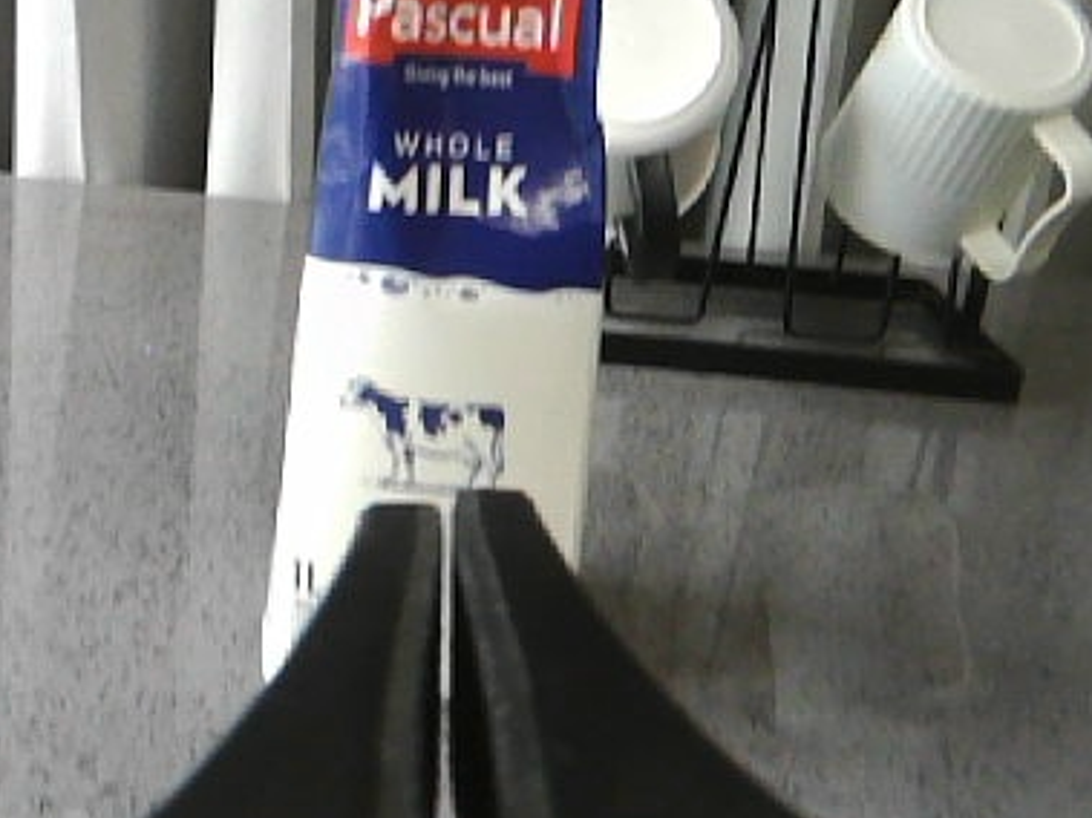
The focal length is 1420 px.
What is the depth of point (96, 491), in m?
0.44
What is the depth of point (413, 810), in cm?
7.2
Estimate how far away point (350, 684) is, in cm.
8.3
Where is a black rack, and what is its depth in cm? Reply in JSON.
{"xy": [816, 332], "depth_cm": 62.7}
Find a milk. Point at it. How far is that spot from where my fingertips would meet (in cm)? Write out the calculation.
Where the fingertips would meet: at (467, 645), depth: about 11.6 cm
Milk: at (436, 332), depth: about 30.9 cm
Ahead = object depth - fingertip depth = 30.9 - 11.6 = 19.3 cm
Right of the fingertips: about -0.7 cm
Down from the fingertips: about -1.3 cm
Total distance = sqrt(ahead^2 + right^2 + down^2) = sqrt(19.3^2 + (-0.7)^2 + (-1.3)^2) = 19.4 cm
